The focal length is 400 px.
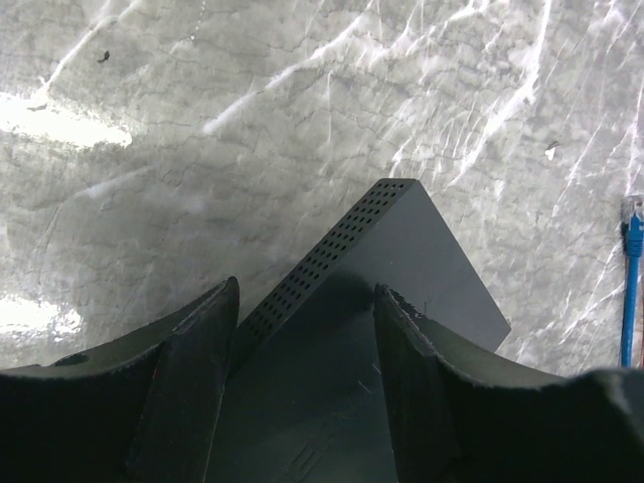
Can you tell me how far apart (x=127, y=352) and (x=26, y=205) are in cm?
7.3

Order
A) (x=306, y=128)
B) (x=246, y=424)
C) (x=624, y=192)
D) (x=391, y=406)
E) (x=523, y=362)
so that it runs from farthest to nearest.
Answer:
(x=624, y=192)
(x=523, y=362)
(x=306, y=128)
(x=246, y=424)
(x=391, y=406)

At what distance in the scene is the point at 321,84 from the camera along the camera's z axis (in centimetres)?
15.8

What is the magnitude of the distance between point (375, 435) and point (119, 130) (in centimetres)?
15.0

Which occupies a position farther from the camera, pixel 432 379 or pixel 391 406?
pixel 391 406

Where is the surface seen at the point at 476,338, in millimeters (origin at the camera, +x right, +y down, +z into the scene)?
(72, 43, 180)

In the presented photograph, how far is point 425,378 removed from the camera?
7.9cm

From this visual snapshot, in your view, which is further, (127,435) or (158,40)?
(158,40)

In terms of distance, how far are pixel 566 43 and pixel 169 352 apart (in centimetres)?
25.8

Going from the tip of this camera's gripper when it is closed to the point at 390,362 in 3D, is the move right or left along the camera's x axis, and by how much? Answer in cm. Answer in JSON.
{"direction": "right", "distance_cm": 2.7}

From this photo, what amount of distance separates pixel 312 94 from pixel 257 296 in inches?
3.30

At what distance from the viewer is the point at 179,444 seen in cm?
9.1

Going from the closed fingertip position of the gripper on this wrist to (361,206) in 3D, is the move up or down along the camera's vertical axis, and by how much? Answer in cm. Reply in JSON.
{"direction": "up", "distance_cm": 3.4}

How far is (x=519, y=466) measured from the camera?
49 millimetres

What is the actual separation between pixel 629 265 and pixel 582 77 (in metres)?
0.147

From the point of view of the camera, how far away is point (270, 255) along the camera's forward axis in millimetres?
159

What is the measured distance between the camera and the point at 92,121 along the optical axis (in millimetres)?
124

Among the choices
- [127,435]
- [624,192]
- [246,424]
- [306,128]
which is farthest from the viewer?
[624,192]

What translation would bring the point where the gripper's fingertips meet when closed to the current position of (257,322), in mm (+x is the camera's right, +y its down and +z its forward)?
(-18, 12, 0)

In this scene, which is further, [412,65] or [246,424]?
[412,65]

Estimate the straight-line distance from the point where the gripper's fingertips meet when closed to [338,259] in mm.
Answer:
17

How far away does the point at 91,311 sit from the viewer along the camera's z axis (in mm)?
132

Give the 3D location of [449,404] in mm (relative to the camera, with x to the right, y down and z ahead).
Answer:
(21, 26, 65)

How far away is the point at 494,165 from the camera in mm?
209

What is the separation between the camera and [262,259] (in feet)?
0.517

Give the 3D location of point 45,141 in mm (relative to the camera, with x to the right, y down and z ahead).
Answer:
(-84, -32, 120)

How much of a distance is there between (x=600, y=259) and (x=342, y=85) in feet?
0.744
